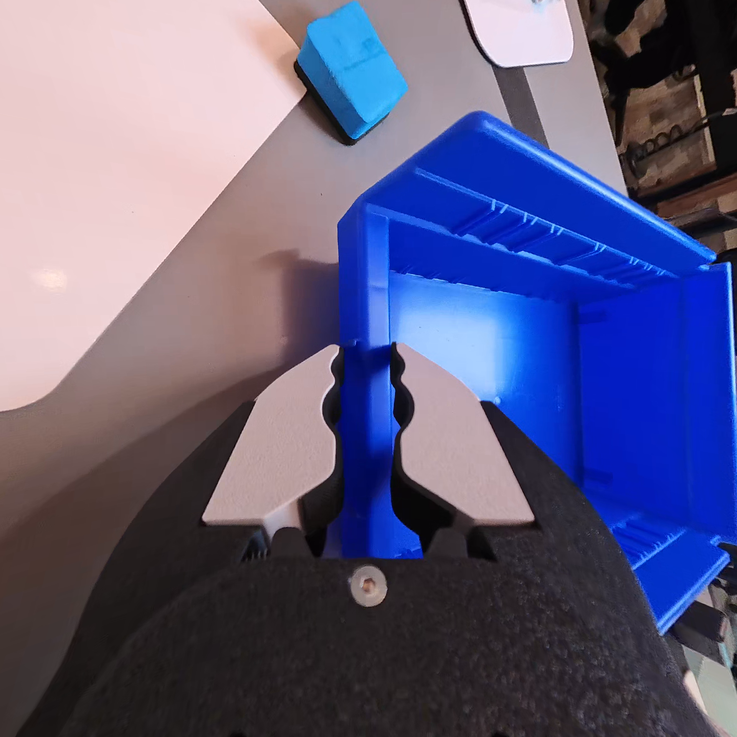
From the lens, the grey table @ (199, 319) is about 15 centimetres away.
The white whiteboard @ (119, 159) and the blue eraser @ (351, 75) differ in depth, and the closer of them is the white whiteboard.
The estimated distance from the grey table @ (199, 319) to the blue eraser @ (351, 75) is 15 centimetres.
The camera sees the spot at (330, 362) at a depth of 11 centimetres.
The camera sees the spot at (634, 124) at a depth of 213 centimetres.
